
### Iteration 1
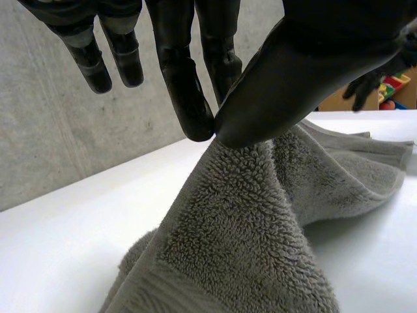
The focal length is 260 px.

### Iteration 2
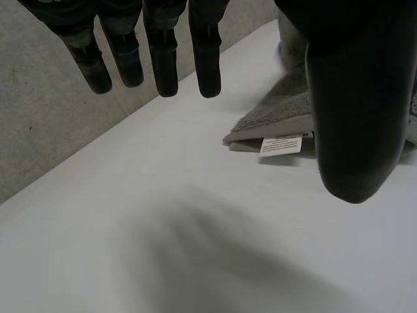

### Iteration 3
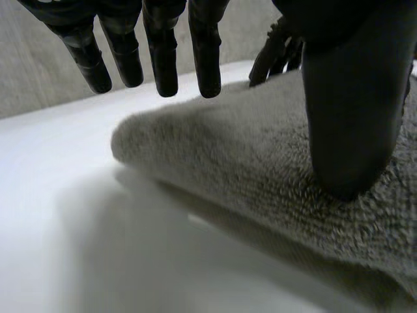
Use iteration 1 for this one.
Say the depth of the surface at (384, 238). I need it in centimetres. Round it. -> The depth is 23 cm.
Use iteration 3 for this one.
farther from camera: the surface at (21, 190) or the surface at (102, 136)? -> The surface at (102, 136) is the farther one.
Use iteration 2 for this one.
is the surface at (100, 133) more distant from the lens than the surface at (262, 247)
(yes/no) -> Yes
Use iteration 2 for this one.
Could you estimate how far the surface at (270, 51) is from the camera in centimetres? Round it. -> 61 cm from the camera.
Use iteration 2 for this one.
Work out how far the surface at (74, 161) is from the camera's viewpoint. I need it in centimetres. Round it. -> The surface at (74, 161) sits about 57 cm away.
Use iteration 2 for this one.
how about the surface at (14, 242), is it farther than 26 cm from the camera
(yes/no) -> Yes
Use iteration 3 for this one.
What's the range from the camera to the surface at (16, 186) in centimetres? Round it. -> 24 cm from the camera.
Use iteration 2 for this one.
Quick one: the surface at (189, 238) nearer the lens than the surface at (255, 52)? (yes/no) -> Yes
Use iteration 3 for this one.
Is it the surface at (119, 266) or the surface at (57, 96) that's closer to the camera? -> The surface at (119, 266), I think.
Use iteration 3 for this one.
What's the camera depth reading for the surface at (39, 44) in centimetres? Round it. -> Somewhere near 56 cm.
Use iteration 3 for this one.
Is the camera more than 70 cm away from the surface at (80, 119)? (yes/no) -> No
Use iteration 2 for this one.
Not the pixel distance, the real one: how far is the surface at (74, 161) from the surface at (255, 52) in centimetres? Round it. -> Looks like 52 cm.
